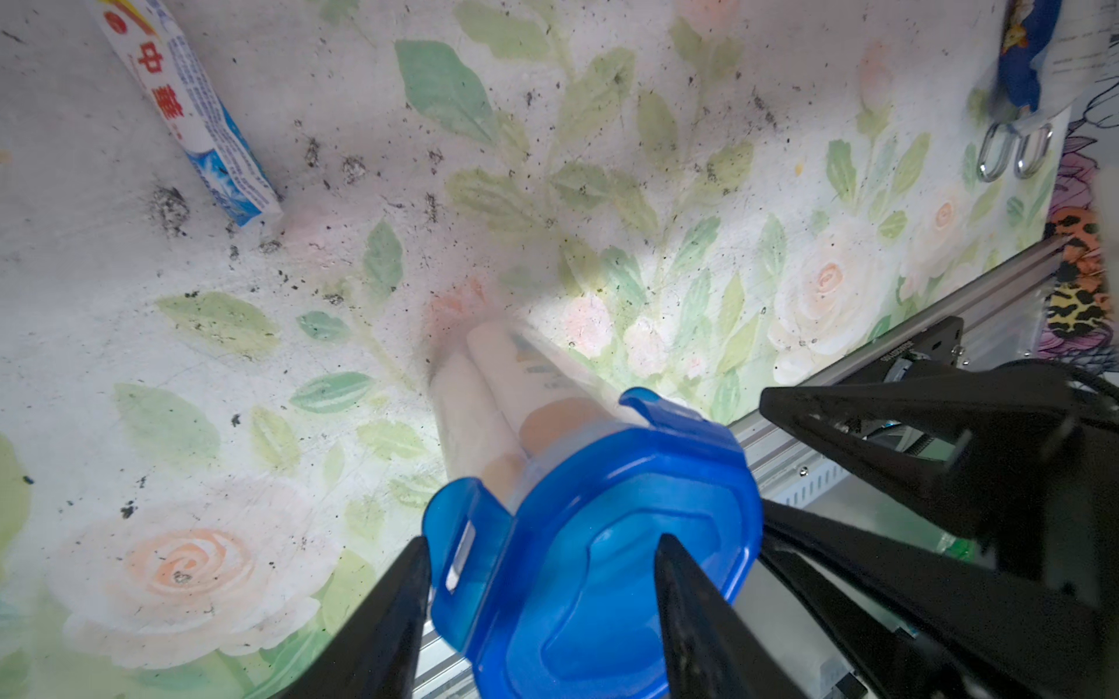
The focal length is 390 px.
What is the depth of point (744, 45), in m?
0.237
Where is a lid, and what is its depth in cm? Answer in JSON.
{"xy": [542, 576], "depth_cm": 9.0}
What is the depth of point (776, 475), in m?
0.364
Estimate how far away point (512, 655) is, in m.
0.093
